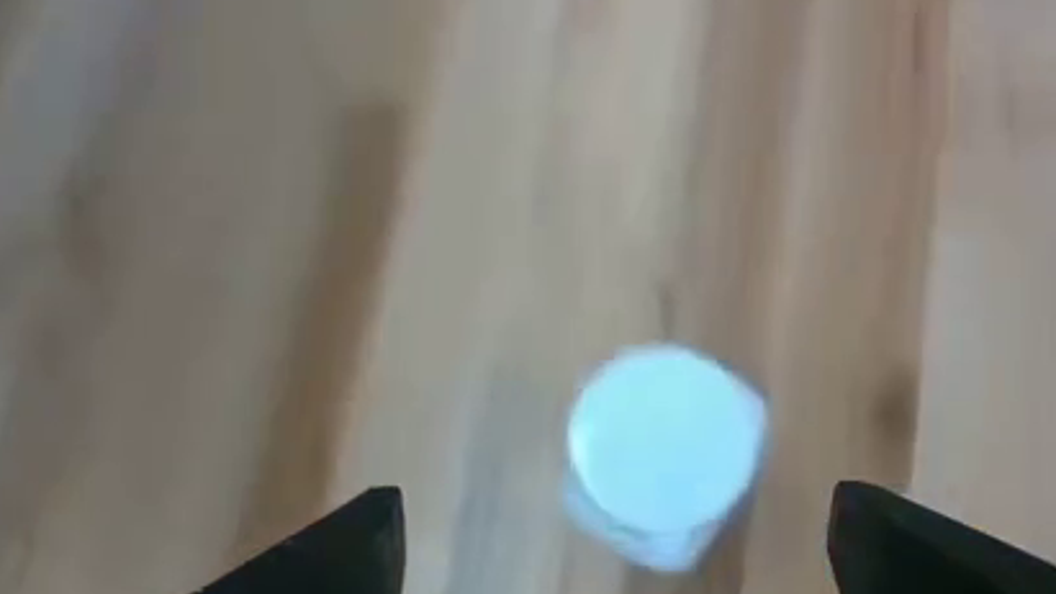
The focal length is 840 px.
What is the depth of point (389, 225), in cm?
28.8
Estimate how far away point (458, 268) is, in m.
0.280
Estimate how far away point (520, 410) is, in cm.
26.5
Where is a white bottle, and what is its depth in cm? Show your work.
Location: (666, 430)
Edge pixels: (580, 396), (737, 504)
Apparent size = sqrt((737 - 580)**2 + (504 - 396)**2) = 191 px
Real size ~ 3.9 cm
Depth = focal length * real size / apparent size = 840 * 3.9 / 191 = 17.2 cm
